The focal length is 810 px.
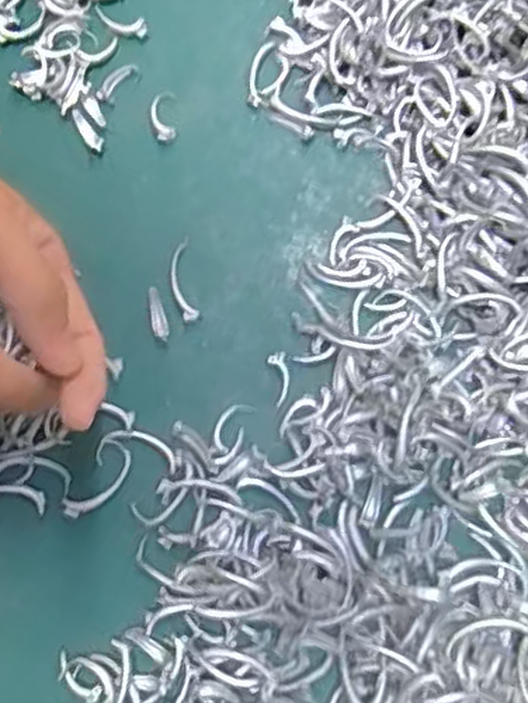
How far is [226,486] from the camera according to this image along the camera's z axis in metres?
0.30

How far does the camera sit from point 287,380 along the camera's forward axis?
31.4 cm

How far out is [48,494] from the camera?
11.62 inches

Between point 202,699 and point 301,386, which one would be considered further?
point 301,386

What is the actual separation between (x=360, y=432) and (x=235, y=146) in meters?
0.13

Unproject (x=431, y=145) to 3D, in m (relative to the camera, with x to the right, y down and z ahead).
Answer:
(0.067, -0.084, 0.332)

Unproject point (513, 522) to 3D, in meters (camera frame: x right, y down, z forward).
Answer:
(0.088, 0.060, 0.311)

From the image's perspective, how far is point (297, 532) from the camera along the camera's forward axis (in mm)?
298

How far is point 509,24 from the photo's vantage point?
1.083ft

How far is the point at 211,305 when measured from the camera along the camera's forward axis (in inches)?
12.55

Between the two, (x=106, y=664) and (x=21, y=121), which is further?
(x=21, y=121)

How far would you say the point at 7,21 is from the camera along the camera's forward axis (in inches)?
12.77

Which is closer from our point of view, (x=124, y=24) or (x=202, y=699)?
(x=202, y=699)

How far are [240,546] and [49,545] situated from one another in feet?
0.23

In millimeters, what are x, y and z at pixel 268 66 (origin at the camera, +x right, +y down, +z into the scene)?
(1, -121, 336)

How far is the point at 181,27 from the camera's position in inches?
13.34

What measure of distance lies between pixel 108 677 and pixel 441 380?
0.16 meters

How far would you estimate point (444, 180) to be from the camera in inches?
12.69

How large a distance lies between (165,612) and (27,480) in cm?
6.8

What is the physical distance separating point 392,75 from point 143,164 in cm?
10.9

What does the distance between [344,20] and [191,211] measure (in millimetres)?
103
